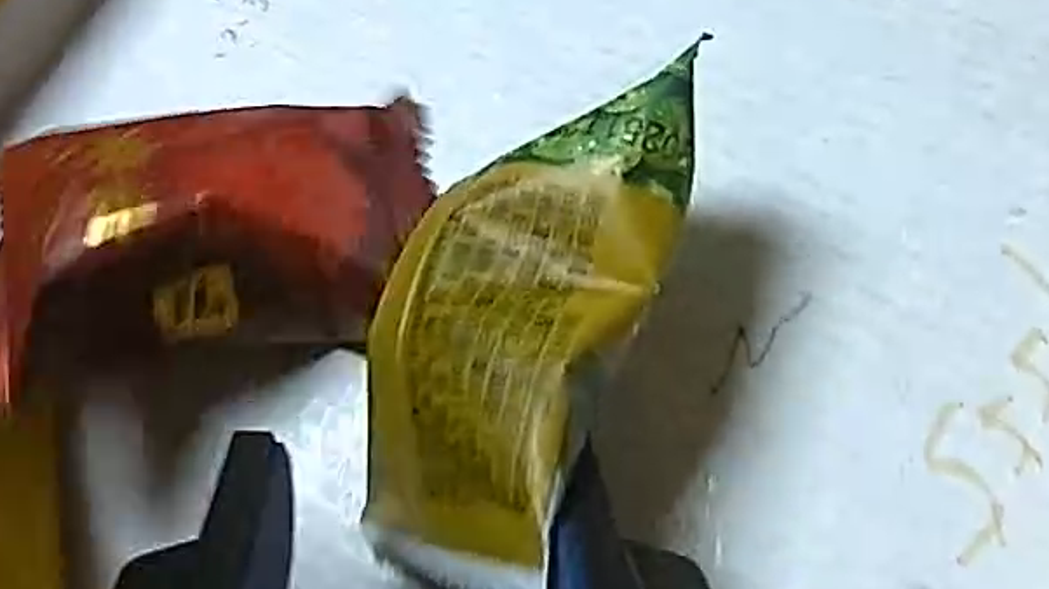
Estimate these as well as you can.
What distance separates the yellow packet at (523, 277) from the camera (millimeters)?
The camera is 121 mm from the yellow packet at (523, 277).
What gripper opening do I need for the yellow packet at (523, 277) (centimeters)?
Best guess: 2.9 cm.
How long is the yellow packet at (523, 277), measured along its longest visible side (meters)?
It's about 0.059 m long.
